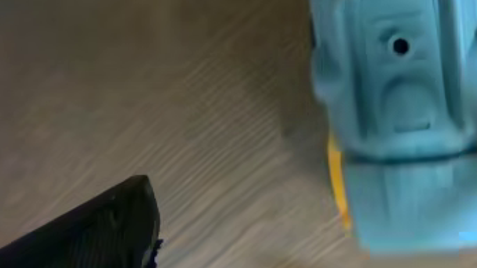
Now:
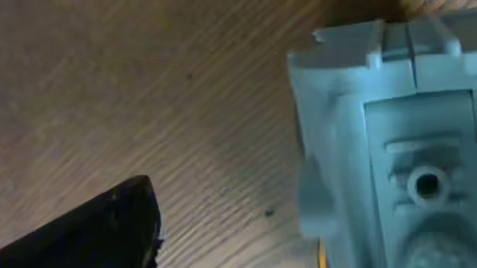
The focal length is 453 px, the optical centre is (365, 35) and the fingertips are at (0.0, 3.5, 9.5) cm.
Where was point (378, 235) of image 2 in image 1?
[368, 85]
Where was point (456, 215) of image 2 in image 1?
[421, 68]
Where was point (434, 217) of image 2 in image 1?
[405, 69]
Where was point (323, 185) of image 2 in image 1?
[331, 58]
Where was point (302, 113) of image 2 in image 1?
[315, 11]
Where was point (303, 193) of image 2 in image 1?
[318, 69]
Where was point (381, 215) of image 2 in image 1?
[370, 71]
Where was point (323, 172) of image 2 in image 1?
[331, 49]
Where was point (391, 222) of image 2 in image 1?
[377, 75]
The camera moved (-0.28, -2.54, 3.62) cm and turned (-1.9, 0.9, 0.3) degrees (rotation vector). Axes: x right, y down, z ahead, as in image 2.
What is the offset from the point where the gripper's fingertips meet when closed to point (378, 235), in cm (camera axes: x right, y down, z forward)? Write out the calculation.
Match in image 1: (368, 85)
Lens distortion: small
Corrected for the turn = (368, 85) rotated by (1.9, -0.9, -0.3) degrees = (361, 70)
Shift in y = 70 - 235 = -165 px
Pixels from centre = 70 - 35 = 35 px
Depth = (focal length * move down - pixels from centre * move ahead) / shift = (453 * (-2.54) - 35 * 3.62) / (-165) = (-1150.62 - 126.7) / (-165) = -1277.32 / (-165) = 7.7 cm
Right of the camera = (x - centre x) * depth / focal length = (378 - 365) * 7.7 / 453 = 0.2 cm
Down from the camera = (y - centre y) * depth / focal length = (235 - 35) * 7.7 / 453 = 3.4 cm
From the fingertips = (right, down, depth) - fingertips = (0.2, 3.4, 7.7) - (0.0, 3.5, 9.5) = (0.2, -0.1, -1.8) cm
Between the fingers? yes
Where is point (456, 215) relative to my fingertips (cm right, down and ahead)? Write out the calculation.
Match in image 1: (421, 68)
Lens distortion: small
Corrected for the turn = (421, 68) rotated by (1.9, -0.9, -0.3) degrees = (414, 53)
Shift in y = 53 - 215 = -162 px
Pixels from centre = 53 - 35 = 18 px
Depth = (focal length * move down - pixels from centre * move ahead) / shift = (453 * (-2.54) - 18 * 3.62) / (-162) = (-1150.62 - 65.16) / (-162) = -1215.78 / (-162) = 7.5 cm
Right of the camera = (x - centre x) * depth / focal length = (456 - 365) * 7.5 / 453 = 1.5 cm
Down from the camera = (y - centre y) * depth / focal length = (215 - 35) * 7.5 / 453 = 3.0 cm
From the fingertips = (right, down, depth) - fingertips = (1.5, 3.0, 7.5) - (0.0, 3.5, 9.5) = (1.5, -0.5, -2.0) cm
Between the fingers? maybe
